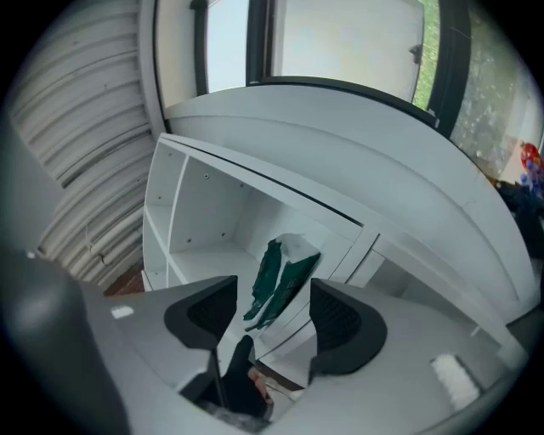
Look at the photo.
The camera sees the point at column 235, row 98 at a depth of 31.8 centimeters.
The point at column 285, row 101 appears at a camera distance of 25.3 centimeters.
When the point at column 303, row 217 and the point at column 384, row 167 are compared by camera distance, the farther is the point at column 303, row 217.
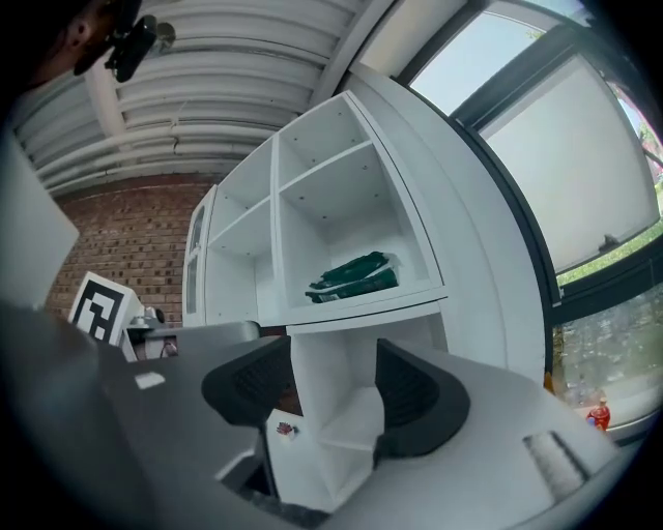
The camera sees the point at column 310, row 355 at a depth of 29.4 centimeters.
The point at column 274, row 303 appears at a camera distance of 61.8 centimeters.
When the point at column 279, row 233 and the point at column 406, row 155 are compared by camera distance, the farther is the point at column 406, row 155.
